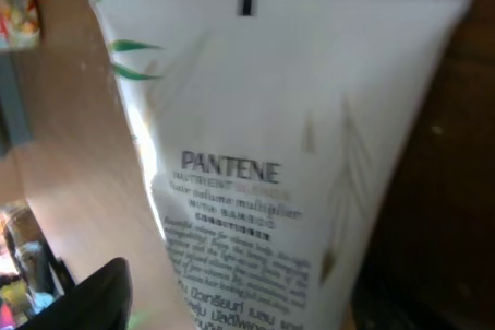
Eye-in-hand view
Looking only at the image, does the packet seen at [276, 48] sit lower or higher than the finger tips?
Higher
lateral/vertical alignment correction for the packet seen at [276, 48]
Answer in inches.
Right by 0.3 inches / up by 2.4 inches
